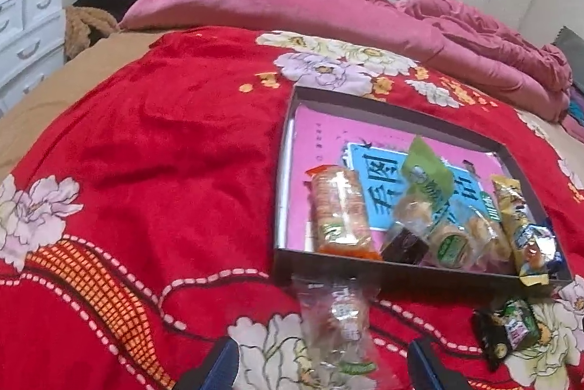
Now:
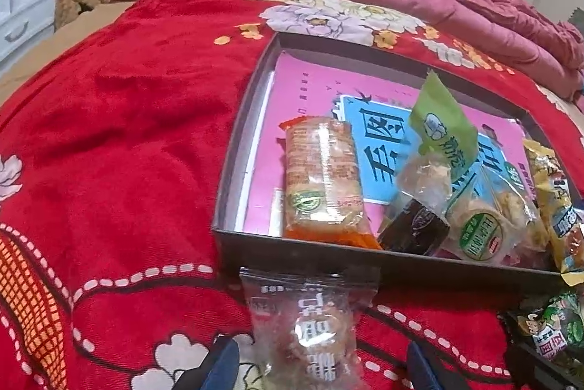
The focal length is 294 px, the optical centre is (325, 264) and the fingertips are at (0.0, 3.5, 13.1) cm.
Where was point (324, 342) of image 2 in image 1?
[351, 317]
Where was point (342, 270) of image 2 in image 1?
[356, 275]
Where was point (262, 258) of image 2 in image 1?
[304, 267]
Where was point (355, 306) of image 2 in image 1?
[367, 299]
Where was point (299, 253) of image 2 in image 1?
[329, 263]
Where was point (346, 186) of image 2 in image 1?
[358, 219]
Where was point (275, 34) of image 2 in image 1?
[293, 88]
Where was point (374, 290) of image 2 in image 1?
[378, 288]
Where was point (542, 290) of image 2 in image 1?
[507, 290]
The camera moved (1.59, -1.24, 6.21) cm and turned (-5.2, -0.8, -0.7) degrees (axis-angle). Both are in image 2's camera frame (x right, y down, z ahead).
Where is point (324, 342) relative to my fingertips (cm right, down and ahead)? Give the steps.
Same point in image 1: (351, 317)
Lens distortion: small
Without the rotation = (351, 317) rotated by (5.2, 0.8, 0.7) degrees = (354, 290)
Parallax in y = 290 - 342 = -52 px
Pixels from centre = 290 - 264 = 26 px
Depth = (focal length · move down - pixels from centre · move ahead) / parallax = (294 · (-1.24) - 26 · 6.21) / (-52) = (-364.56 - 161.46) / (-52) = -526.02 / (-52) = 10.1 cm
Right of the camera = (x - centre x) · depth / focal length = (324 - 325) · 10.1 / 294 = 0.0 cm
Down from the camera = (y - centre y) · depth / focal length = (342 - 264) · 10.1 / 294 = 2.7 cm
Offset = (right, down, depth) - fingertips = (0.0, 2.7, 10.1) - (0.0, 3.5, 13.1) = (0.0, -0.8, -3.0) cm
Between the fingers? maybe
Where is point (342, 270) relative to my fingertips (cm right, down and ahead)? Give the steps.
Same point in image 1: (356, 275)
Lens distortion: small
Without the rotation = (356, 275) rotated by (5.2, 0.8, 0.7) degrees = (360, 249)
Parallax in y = 249 - 270 = -21 px
Pixels from centre = 249 - 264 = -15 px
Depth = (focal length · move down - pixels from centre · move ahead) / parallax = (294 · (-1.24) - (-15) · 6.21) / (-21) = (-364.56 - (-93.15)) / (-21) = -271.41 / (-21) = 12.9 cm
Right of the camera = (x - centre x) · depth / focal length = (342 - 325) · 12.9 / 294 = 0.7 cm
Down from the camera = (y - centre y) · depth / focal length = (270 - 264) · 12.9 / 294 = 0.3 cm
Offset = (right, down, depth) - fingertips = (0.7, 0.3, 12.9) - (0.0, 3.5, 13.1) = (0.7, -3.2, -0.2) cm
Between the fingers? no
